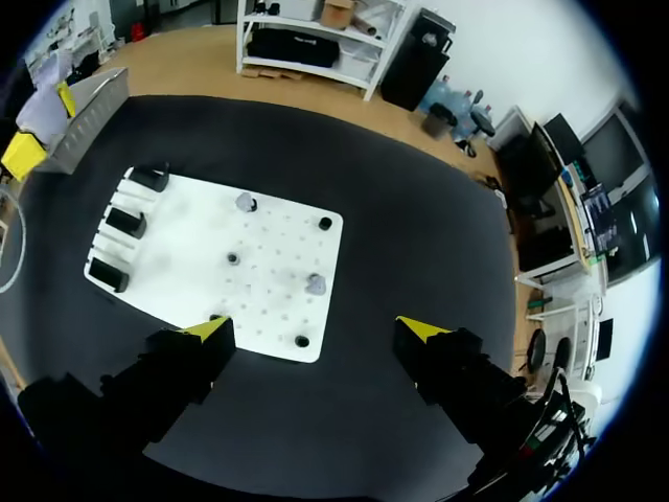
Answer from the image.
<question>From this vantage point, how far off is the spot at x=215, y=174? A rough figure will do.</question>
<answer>Around 24 cm.</answer>
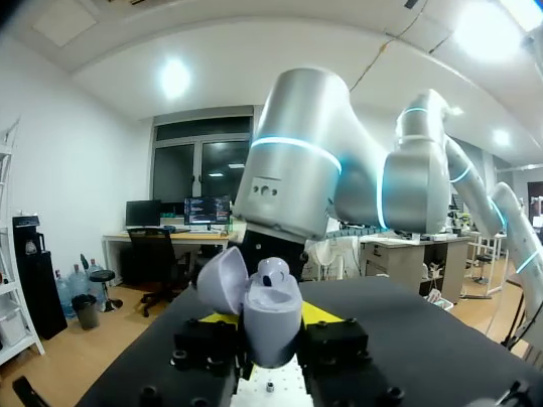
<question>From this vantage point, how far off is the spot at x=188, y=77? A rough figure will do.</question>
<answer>Around 194 cm.</answer>
